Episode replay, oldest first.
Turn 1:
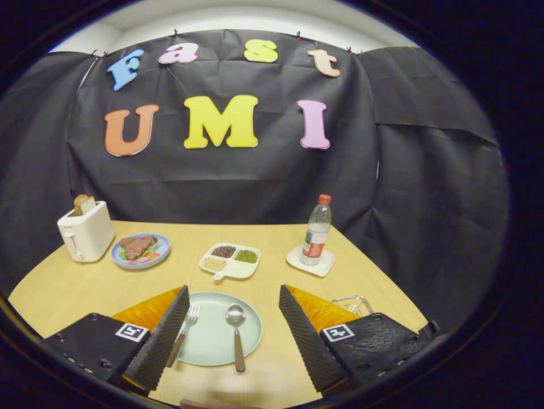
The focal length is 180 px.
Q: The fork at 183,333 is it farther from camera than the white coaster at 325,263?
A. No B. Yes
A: A. No
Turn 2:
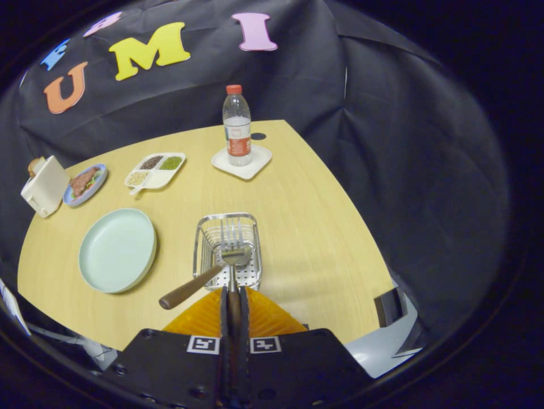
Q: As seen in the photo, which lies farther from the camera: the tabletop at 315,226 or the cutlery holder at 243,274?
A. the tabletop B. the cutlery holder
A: A. the tabletop
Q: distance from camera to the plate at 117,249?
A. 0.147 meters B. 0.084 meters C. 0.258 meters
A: C. 0.258 meters
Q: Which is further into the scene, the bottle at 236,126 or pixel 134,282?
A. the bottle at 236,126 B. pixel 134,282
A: A. the bottle at 236,126
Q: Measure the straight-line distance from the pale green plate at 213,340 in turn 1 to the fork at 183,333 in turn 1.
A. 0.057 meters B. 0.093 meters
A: A. 0.057 meters
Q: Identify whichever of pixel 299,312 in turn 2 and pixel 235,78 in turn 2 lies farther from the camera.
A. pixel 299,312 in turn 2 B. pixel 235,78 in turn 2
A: B. pixel 235,78 in turn 2
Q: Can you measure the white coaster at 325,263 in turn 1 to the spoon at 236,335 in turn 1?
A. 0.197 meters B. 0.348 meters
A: B. 0.348 meters
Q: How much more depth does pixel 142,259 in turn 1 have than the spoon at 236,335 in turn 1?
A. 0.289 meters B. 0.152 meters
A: B. 0.152 meters
